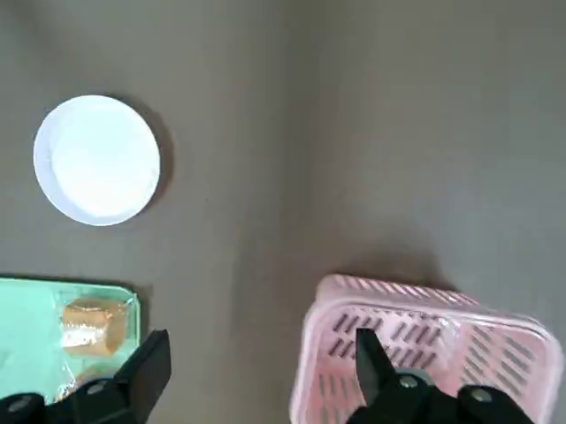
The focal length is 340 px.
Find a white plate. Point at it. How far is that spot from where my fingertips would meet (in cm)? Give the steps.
Where the fingertips would meet: pixel (265, 333), depth ≈ 15.6 cm
White plate: pixel (95, 147), depth ≈ 49.8 cm
Ahead = object depth - fingertip depth = 49.8 - 15.6 = 34.2 cm
Right of the fingertips ≈ -26.8 cm
Down from the fingertips ≈ -15.1 cm
Total distance = √(ahead² + right² + down²) = √(34.2² + (-26.8)² + (-15.1)²) = 46.0 cm
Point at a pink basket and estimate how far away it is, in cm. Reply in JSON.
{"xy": [437, 331], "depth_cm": 52.3}
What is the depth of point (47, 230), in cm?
52.2
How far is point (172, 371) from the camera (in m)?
0.545
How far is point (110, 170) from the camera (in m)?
0.501
